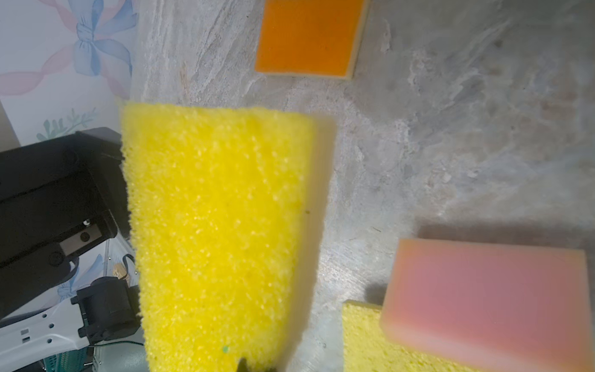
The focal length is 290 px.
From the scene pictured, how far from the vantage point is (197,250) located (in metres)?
0.088

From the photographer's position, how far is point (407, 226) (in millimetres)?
261

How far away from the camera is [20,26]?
448mm

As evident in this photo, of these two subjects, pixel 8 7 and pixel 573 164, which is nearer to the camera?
pixel 573 164

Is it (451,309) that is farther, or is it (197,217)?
(451,309)

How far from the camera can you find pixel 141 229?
0.098 metres

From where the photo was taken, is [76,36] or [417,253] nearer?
[417,253]

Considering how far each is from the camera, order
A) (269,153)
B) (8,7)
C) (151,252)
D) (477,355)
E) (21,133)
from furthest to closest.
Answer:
(21,133), (8,7), (477,355), (151,252), (269,153)

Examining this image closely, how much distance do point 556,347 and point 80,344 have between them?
20.33 inches

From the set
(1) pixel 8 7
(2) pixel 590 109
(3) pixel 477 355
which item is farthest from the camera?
(1) pixel 8 7

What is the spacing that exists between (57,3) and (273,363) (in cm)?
68.3

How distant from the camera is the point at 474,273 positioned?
20.0cm

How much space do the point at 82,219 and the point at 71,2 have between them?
556 mm

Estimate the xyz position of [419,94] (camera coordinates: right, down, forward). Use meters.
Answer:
(0.096, -0.068, 0.257)

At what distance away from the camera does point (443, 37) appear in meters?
0.248

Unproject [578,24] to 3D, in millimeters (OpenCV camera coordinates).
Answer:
(165, -89, 208)

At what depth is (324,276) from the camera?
0.309 metres

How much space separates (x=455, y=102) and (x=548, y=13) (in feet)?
0.207

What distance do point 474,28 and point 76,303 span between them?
0.538 metres

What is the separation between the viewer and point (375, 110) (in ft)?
0.910

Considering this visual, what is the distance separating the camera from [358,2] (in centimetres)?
26.6

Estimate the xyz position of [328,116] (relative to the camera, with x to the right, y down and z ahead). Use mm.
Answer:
(28, -64, 305)

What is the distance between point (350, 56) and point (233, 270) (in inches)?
9.44
